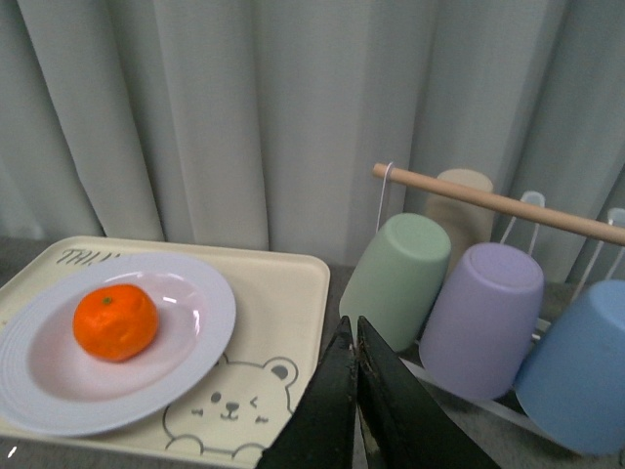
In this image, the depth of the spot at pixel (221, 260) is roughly 526 millimetres.
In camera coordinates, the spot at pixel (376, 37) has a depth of 350 millimetres.
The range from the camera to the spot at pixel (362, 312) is 330 millimetres.
